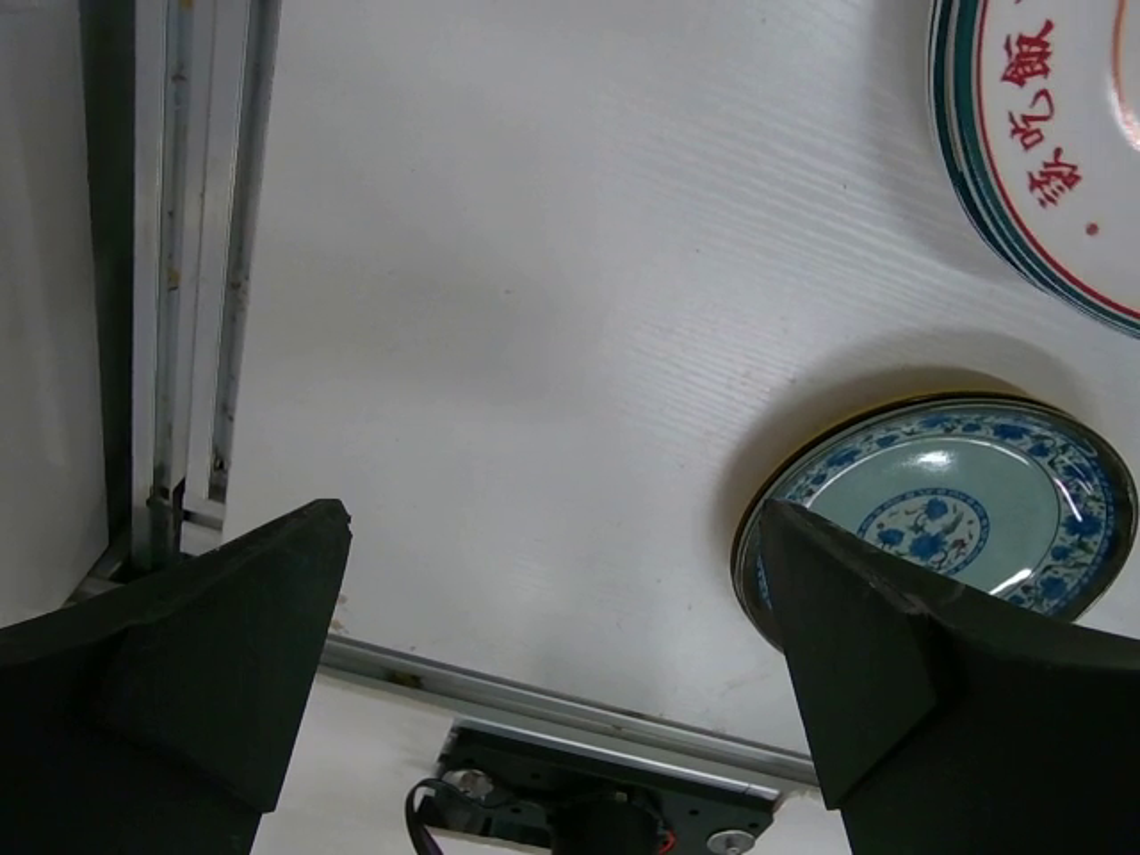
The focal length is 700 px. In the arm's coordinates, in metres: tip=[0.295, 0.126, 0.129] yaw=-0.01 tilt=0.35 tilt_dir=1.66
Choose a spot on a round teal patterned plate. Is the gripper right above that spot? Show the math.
Round teal patterned plate: pixel (1000, 494)
Where the gripper would land: (570, 316)
Gap right in the picture: about 0.168 m
Gap up in the picture: about -0.070 m
Picture right, in the arm's axes = (cos(yaw), sin(yaw)) = (cos(-0.01), sin(-0.01)) = (1.000, -0.010)
Picture up, in the arm's axes = (-sin(yaw), cos(yaw)) = (0.010, 1.000)
Move = gap right * picture right + gap up * picture up = 0.168 * (1.000, -0.010) + (-0.070) * (0.010, 1.000) = (0.167, -0.072) m
Target = tip + move = (0.295, 0.126) + (0.167, -0.072) = (0.462, 0.054) m
Distance to move = sqrt(0.167^2 + (-0.072)^2) = 0.182 m
Lined up (within 0.02 m)? 0.182 >= 0.02, so no
